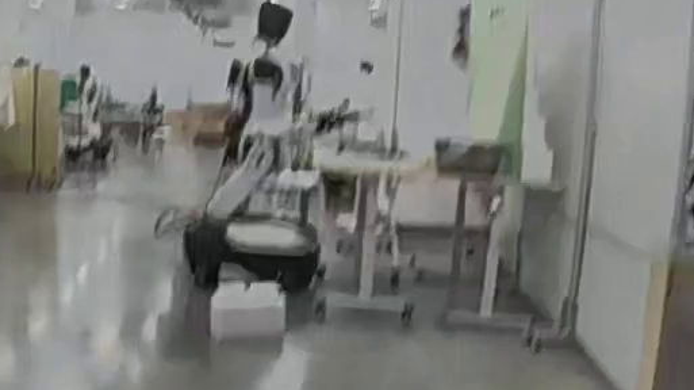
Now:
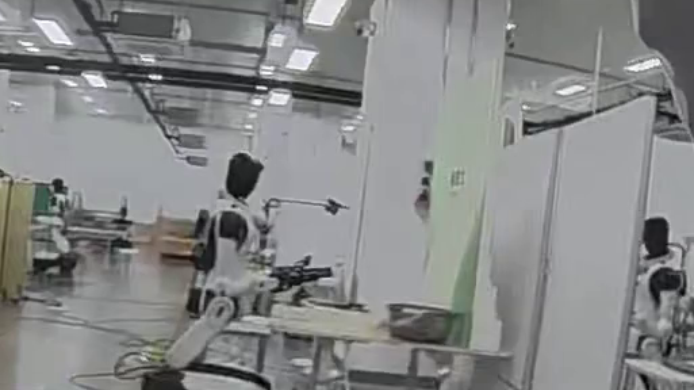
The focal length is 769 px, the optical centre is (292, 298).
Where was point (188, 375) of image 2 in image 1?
[231, 226]
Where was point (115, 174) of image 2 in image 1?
[142, 65]
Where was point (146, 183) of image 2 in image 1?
[174, 72]
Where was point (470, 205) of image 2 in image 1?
[512, 38]
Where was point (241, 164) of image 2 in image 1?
[271, 12]
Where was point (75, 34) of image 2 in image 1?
out of view
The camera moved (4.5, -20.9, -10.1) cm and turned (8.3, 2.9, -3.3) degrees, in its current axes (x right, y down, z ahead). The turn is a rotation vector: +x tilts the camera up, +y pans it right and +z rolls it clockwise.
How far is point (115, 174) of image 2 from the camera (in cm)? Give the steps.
Match in image 1: (142, 65)
Lens distortion: too large to triangulate
Estimated depth: about 727.8 cm
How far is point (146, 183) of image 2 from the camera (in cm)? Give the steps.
Match in image 1: (174, 72)
Lens distortion: too large to triangulate
Estimated depth: about 730.8 cm
